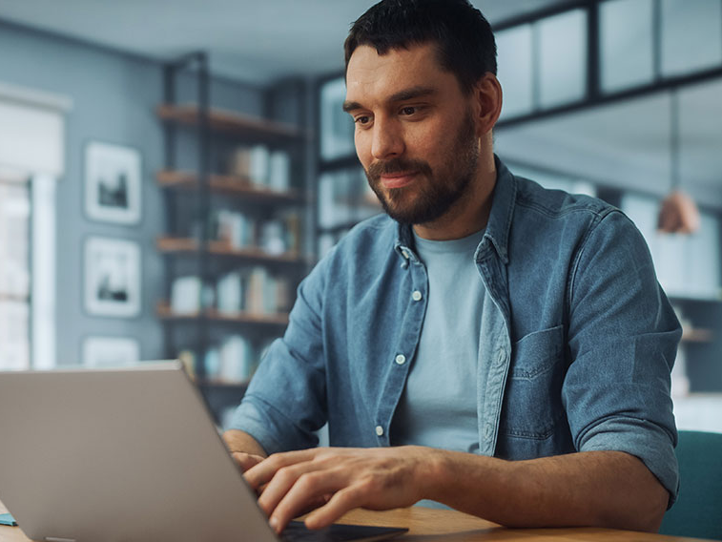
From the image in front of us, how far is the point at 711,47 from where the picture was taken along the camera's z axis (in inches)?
161

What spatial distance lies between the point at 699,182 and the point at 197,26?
5814 mm

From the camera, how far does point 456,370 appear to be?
1370 mm

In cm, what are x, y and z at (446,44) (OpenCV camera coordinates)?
(12, -32, 132)

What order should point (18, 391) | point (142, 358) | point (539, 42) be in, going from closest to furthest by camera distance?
1. point (18, 391)
2. point (539, 42)
3. point (142, 358)

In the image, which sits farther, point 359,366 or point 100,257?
point 100,257

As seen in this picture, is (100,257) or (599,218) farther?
(100,257)

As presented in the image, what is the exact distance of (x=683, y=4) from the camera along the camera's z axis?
417cm

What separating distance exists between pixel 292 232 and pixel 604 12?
2.42 m

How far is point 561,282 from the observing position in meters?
1.25

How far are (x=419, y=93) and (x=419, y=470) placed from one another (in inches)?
24.0

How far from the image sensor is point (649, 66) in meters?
4.30

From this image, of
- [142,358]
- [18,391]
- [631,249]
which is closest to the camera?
[18,391]

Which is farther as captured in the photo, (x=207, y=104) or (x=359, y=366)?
(x=207, y=104)

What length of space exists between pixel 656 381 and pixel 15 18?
15.6 feet

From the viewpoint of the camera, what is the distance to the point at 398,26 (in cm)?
131

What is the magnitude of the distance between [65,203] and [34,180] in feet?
0.70

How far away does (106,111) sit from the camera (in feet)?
18.0

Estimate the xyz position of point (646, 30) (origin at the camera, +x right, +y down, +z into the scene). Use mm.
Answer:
(1303, -1104, 4321)

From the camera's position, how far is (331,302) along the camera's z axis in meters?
1.52

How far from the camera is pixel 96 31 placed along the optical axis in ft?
17.2

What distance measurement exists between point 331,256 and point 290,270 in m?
4.54

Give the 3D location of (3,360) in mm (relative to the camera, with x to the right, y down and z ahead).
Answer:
(-1967, 491, 4969)
